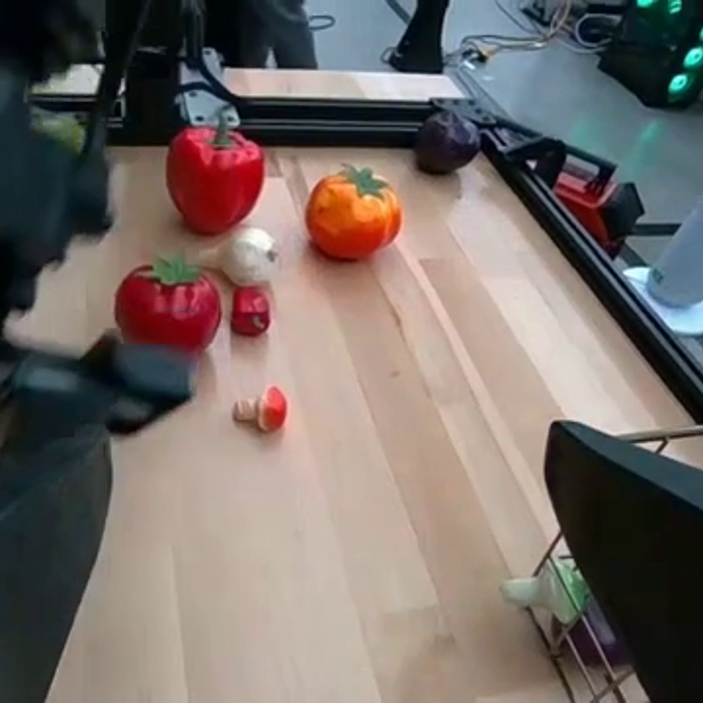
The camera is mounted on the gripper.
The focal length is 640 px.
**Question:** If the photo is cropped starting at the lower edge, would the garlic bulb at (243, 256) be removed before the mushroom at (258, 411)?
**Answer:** no

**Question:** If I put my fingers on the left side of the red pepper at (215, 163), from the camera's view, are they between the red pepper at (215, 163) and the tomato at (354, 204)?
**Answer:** no

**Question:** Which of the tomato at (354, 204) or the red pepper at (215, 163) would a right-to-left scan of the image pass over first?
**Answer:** the tomato

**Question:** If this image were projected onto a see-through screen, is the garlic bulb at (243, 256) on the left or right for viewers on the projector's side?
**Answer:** left

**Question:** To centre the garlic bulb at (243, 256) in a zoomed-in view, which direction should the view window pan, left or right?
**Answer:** left

